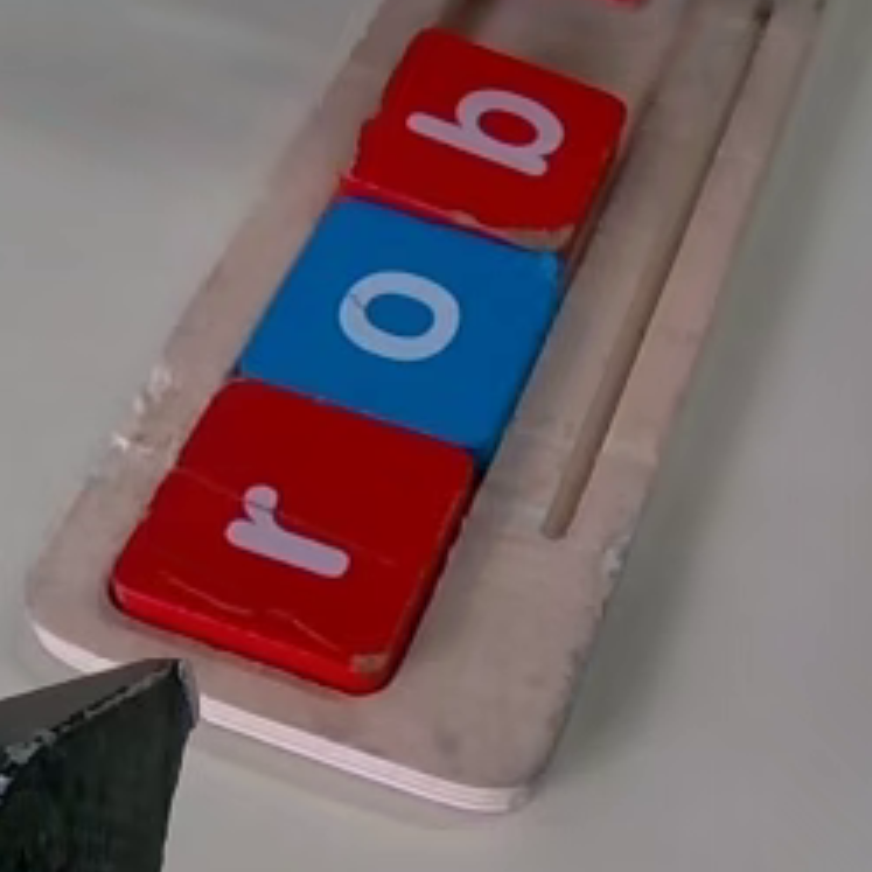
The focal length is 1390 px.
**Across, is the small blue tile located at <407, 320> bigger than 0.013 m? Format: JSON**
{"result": true}

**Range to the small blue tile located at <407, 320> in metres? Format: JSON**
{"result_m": 0.162}

